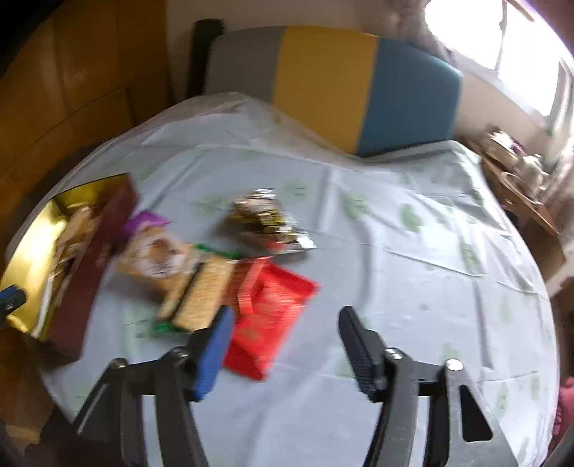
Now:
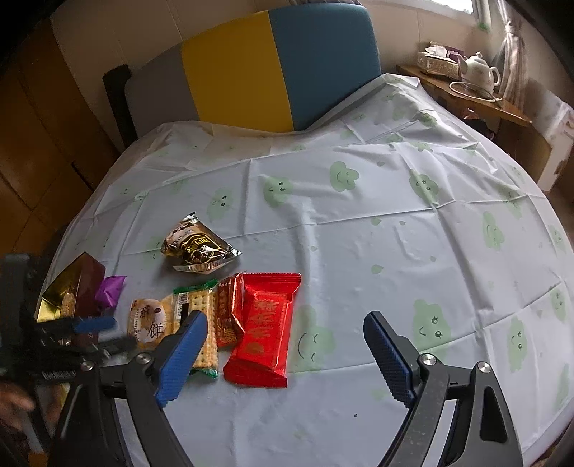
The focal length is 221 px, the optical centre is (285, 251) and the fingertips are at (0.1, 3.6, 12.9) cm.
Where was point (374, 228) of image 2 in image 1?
[427, 273]
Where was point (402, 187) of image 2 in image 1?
[453, 248]
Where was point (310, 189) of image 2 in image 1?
[382, 217]
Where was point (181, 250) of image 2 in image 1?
[252, 219]
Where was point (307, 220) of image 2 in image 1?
[377, 243]
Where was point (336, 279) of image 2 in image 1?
[392, 303]
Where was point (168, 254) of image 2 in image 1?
[234, 216]
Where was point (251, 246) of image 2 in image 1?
[324, 245]
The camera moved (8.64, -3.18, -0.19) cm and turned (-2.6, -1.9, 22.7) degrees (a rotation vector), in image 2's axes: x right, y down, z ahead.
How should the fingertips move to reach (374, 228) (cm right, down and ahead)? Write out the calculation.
Match in image 1: (427, 273)
Lens distortion: too large to triangulate
Depth by eye ≈ 24.1 cm
Right of the camera ≈ 10.4 cm
Down from the camera ≈ -2.7 cm
From the fingertips = (right, down, depth) − fingertips = (10.4, -2.7, 24.1) − (0.1, 3.6, 12.9) = (10.3, -6.3, 11.2) cm
Between the fingers? no
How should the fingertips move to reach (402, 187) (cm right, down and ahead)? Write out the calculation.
Match in image 1: (453, 248)
Lens distortion: too large to triangulate
Depth by eye ≈ 26.5 cm
Right of the camera ≈ 16.2 cm
Down from the camera ≈ -8.8 cm
From the fingertips = (right, down, depth) − fingertips = (16.2, -8.8, 26.5) − (0.1, 3.6, 12.9) = (16.1, -12.4, 13.6) cm
Between the fingers? no
